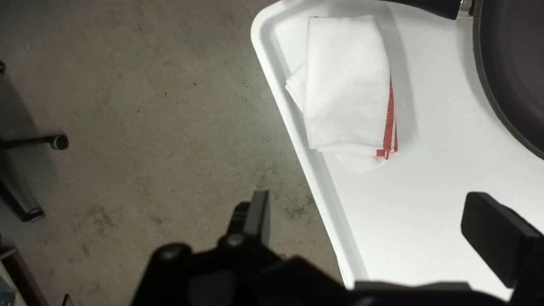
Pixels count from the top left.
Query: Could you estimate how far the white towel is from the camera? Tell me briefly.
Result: In camera coordinates, the white towel has a depth of 14.8 inches.
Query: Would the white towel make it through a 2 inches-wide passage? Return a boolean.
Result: False
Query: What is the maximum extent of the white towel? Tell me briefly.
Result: The span of the white towel along its longest direction is 7.0 inches.
